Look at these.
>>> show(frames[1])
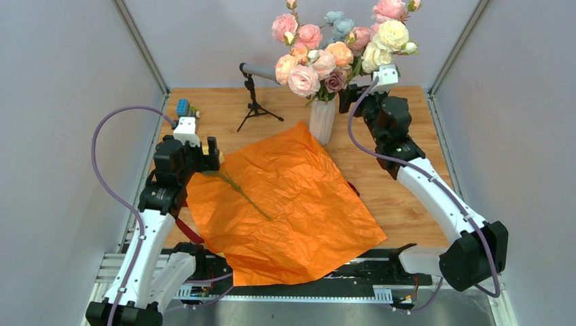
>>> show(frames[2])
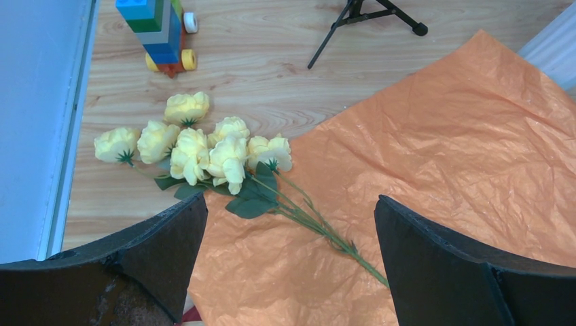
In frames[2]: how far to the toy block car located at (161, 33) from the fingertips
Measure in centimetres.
Approximately 29.7 centimeters.
